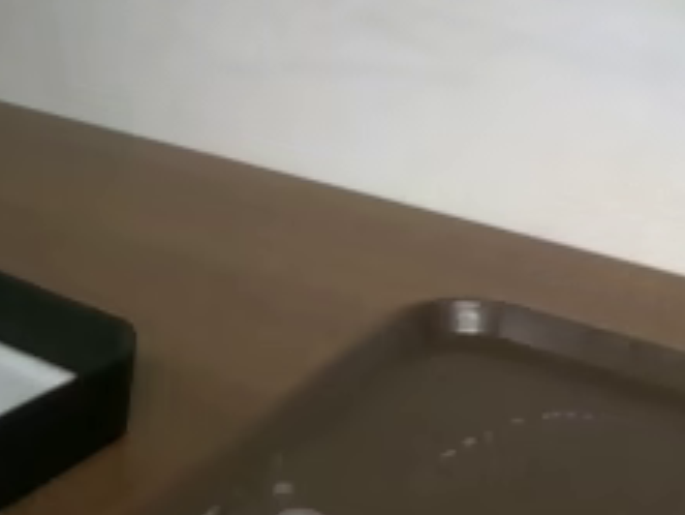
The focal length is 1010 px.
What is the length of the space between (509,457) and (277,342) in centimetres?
14.6

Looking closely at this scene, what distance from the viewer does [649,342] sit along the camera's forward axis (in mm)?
499

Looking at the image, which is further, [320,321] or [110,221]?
[110,221]

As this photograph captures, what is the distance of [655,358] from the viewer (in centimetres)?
49.7

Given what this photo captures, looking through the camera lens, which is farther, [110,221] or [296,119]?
[296,119]

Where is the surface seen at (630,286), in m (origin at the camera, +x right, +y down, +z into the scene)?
(0.176, 0.017, 0.596)

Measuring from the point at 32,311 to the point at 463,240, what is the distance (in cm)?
27.8

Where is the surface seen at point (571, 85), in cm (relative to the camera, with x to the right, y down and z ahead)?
(14.2, -10.6, 61.6)

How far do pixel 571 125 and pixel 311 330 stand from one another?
0.717 feet

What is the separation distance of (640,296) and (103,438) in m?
0.321

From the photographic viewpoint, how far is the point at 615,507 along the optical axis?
39.7cm

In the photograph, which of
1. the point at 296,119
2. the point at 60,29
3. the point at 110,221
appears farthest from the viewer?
the point at 60,29

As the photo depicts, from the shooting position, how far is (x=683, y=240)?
607mm

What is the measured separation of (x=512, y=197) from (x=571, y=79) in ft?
0.292

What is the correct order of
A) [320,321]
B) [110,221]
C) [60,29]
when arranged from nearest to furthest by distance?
[320,321], [110,221], [60,29]

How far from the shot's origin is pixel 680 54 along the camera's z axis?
574 millimetres

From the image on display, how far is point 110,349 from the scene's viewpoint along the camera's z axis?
17.67 inches

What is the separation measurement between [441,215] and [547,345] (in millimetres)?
191

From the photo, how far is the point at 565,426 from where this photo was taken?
0.454 m

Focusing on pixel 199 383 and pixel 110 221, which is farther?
pixel 110 221

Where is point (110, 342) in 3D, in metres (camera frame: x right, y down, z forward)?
(-0.096, 0.037, 0.449)

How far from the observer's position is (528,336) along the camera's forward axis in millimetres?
526

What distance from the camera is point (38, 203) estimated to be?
68.3cm
